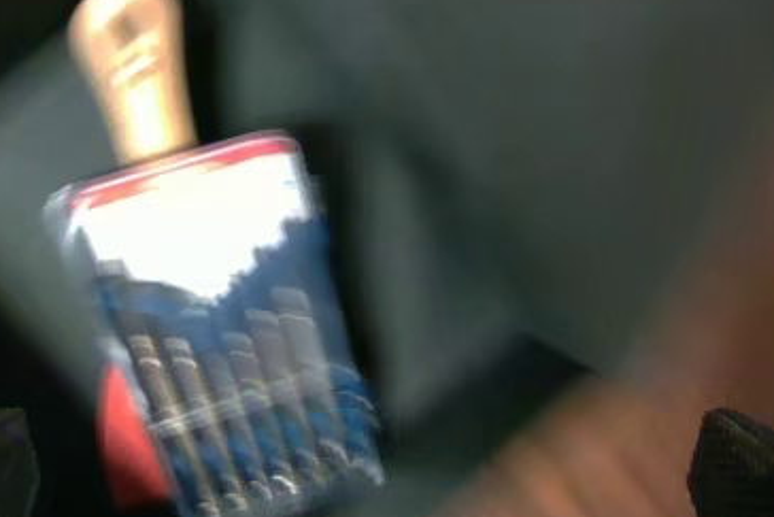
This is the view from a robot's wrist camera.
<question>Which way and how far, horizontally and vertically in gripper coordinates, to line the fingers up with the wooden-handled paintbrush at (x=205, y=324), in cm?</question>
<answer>left by 5.1 centimetres / down by 5.7 centimetres</answer>
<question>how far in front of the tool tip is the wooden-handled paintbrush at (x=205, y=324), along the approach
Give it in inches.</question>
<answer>4.7 inches</answer>
